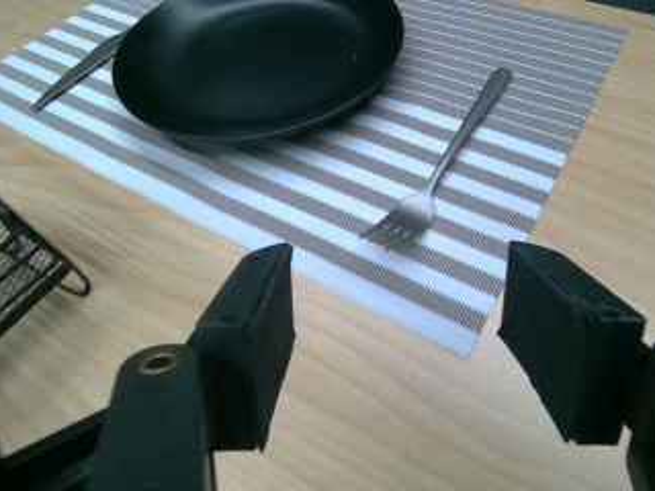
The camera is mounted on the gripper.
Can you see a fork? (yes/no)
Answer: yes
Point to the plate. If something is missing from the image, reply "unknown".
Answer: <254, 64>
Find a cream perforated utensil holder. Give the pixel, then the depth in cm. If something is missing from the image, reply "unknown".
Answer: unknown
